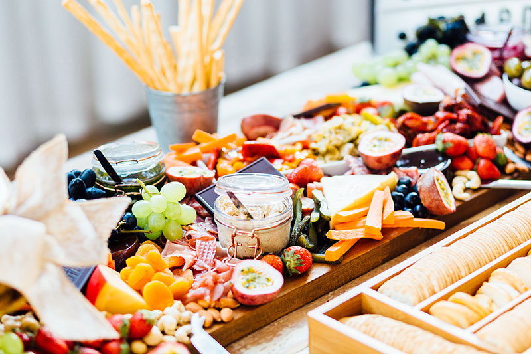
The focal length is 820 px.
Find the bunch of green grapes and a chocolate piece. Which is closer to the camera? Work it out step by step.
Bunch of green grapes: at (401, 64), depth: about 144.3 cm
Chocolate piece: at (249, 169), depth: about 99.4 cm
Comparison: 99.4 < 144.3
Answer: chocolate piece
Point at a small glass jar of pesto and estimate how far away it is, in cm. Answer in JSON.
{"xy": [130, 167], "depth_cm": 95.9}
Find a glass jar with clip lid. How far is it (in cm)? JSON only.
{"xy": [261, 212], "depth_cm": 89.0}
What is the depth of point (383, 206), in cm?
95.7
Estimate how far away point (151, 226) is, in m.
0.907
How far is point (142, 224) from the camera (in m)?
0.924
